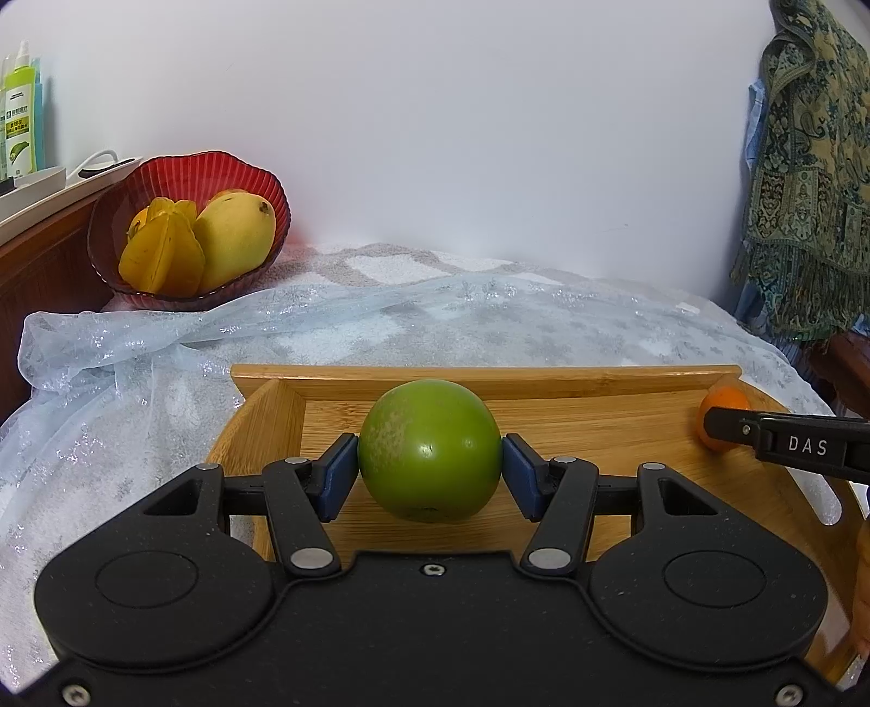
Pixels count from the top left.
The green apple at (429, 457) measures 49 millimetres across.
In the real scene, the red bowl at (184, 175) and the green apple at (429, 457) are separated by 441 millimetres, point to point.
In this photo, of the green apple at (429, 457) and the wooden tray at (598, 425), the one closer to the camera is the green apple.
